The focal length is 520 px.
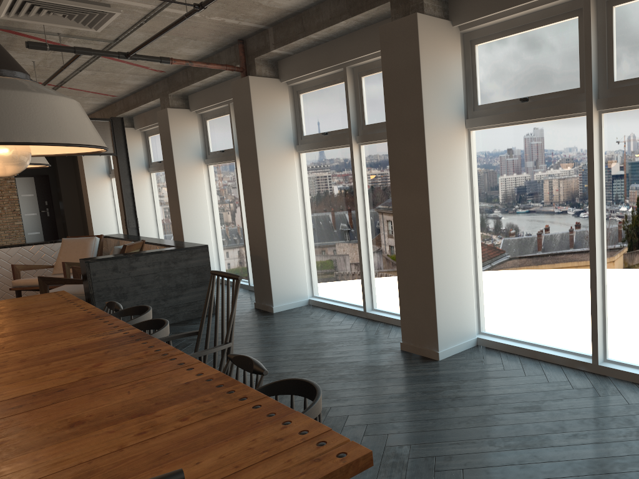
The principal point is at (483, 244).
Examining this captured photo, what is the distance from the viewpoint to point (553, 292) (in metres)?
4.01

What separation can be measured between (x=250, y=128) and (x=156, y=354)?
4.25 meters

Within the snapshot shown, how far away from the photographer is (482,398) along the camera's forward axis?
3.41 metres

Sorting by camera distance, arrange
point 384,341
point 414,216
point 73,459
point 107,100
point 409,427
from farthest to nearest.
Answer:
point 107,100
point 384,341
point 414,216
point 409,427
point 73,459

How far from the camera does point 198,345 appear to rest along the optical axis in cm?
275

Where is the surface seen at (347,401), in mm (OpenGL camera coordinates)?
(-909, -1054, -3478)

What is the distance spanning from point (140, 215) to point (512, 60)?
8.91 metres

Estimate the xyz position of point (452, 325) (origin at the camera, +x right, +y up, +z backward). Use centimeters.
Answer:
(-26, -66, -427)

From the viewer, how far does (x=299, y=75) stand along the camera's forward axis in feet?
18.6

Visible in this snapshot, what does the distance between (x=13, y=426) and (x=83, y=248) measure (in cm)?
707

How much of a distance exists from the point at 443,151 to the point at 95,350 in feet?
8.50

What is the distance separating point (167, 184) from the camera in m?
7.99

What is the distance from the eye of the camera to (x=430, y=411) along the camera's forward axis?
3271mm

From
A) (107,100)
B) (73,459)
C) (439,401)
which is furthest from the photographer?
(107,100)

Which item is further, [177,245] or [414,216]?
[177,245]

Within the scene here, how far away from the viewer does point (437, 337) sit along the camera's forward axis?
13.6 ft

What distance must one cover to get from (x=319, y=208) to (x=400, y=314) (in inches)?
90.8

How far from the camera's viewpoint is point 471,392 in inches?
139

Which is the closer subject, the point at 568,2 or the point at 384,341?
the point at 568,2

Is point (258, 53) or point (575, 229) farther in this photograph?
point (258, 53)

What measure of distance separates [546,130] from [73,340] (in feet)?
10.1

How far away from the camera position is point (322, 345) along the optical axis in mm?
4728

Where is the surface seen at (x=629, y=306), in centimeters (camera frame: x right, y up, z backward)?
(101, -43, -359)
